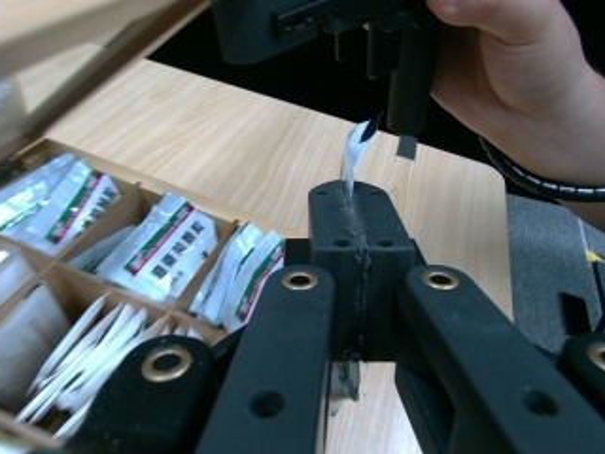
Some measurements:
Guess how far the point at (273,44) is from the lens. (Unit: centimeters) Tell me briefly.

The point at (273,44) appears at a camera distance of 16 cm.

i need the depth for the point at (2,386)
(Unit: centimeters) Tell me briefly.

The point at (2,386) is at a depth of 20 cm.

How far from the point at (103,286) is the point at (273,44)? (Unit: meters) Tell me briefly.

The distance separating the point at (273,44) and the point at (103,286) is roughly 0.15 m.

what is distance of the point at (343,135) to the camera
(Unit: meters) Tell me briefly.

Measured from the camera, the point at (343,135) is 0.47 m away.

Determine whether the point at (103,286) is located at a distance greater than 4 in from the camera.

Yep

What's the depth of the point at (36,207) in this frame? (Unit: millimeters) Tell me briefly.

In this image, the depth of the point at (36,207) is roughly 242 mm.

